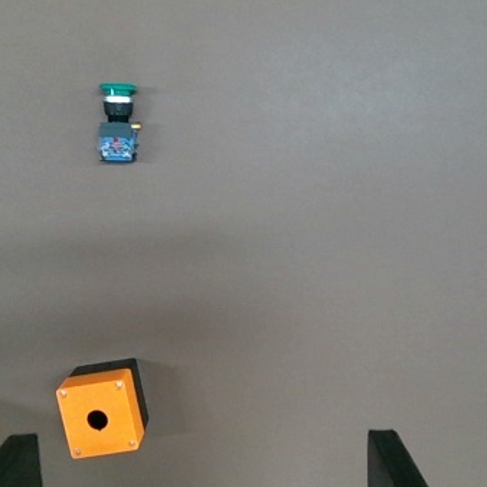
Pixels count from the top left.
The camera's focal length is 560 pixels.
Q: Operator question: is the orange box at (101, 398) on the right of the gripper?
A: no
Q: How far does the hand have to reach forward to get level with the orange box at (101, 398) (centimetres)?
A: about 39.3 cm
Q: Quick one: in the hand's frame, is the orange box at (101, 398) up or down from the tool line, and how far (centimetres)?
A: down 15.1 cm
